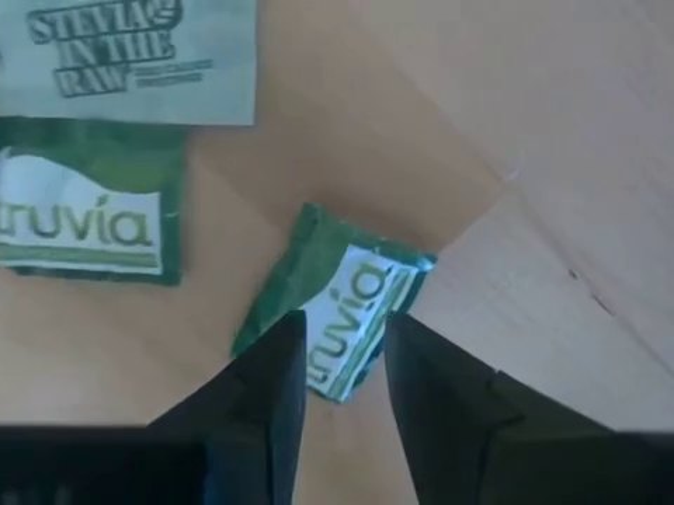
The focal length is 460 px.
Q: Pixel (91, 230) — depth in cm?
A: 10.6 centimetres
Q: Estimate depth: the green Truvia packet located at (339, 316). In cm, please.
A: 10.8 centimetres
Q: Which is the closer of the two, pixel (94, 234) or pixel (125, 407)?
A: Pixel (94, 234)
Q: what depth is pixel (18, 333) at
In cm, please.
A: 11.7 centimetres
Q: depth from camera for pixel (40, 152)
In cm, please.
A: 10.0 centimetres
